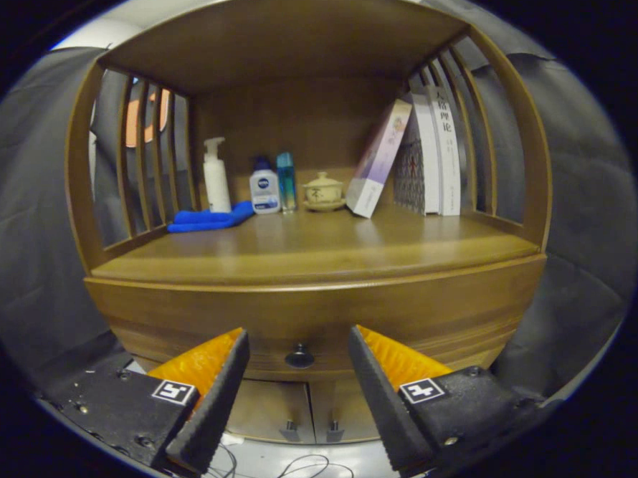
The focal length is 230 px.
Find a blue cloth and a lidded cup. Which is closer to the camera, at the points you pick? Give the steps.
Blue cloth: pixel (211, 220), depth ≈ 38.3 cm
Lidded cup: pixel (322, 191), depth ≈ 42.7 cm
Compare the depths: 38.3 < 42.7
Closer to the camera: blue cloth
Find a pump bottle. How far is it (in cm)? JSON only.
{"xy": [214, 174], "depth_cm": 43.4}
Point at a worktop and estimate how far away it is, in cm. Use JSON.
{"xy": [315, 254], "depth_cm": 21.7}
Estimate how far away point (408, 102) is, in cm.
28.9
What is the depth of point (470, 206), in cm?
28.9
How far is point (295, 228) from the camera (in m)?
0.330
